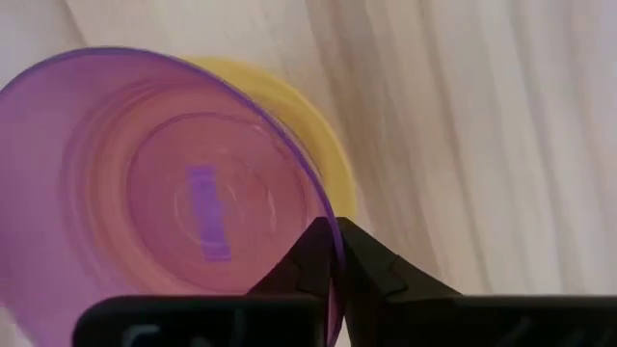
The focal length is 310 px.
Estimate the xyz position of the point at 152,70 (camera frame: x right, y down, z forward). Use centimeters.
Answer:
(-5.7, -3.9, 11.5)

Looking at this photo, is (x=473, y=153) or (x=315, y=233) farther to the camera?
(x=473, y=153)

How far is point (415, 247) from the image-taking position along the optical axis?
17.3 centimetres

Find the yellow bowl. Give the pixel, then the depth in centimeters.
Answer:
(323, 135), 15.9 centimeters

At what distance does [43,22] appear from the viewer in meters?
0.16

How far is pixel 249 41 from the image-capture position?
15.4 cm

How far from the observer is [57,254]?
128 mm

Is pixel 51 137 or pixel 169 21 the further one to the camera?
pixel 169 21

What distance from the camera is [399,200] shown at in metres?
0.17

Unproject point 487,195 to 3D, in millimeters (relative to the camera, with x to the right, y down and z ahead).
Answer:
(94, 10, 161)

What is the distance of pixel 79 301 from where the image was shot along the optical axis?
0.426ft

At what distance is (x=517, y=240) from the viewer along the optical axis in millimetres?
166

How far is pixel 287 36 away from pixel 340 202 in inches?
3.46

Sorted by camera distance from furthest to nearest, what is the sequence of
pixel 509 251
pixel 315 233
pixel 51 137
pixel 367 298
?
pixel 509 251 → pixel 51 137 → pixel 315 233 → pixel 367 298

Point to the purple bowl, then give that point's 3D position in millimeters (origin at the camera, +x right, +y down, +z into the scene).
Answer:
(193, 193), at (-52, 8, 142)

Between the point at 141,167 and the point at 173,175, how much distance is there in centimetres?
1.4

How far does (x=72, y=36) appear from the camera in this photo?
0.16 metres

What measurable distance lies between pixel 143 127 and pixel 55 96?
30 millimetres

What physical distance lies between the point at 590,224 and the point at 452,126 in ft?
0.29
